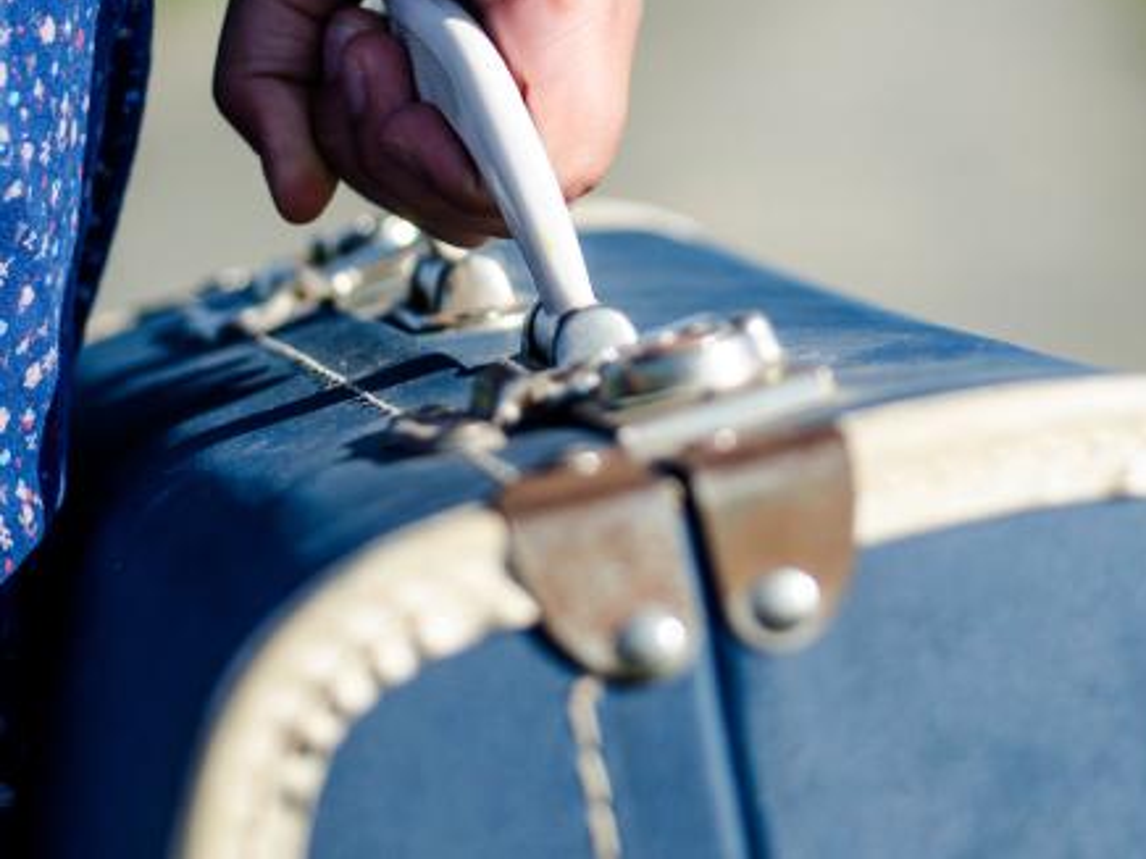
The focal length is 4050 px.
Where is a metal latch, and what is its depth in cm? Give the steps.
Pixel: (724, 476)
Edges: (513, 545), (845, 445)
Span in the image = sqrt((845 - 513)**2 + (545 - 445)**2) = 347 px
Physical span ~ 3.9 cm
Distance = focal length * physical span / span in the image = 4050 * 3.9 / 347 = 45.5 cm
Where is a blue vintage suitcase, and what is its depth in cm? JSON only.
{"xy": [724, 589], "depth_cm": 45.7}
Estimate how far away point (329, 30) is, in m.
0.596
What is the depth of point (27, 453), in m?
0.523
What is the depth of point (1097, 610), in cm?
47.7
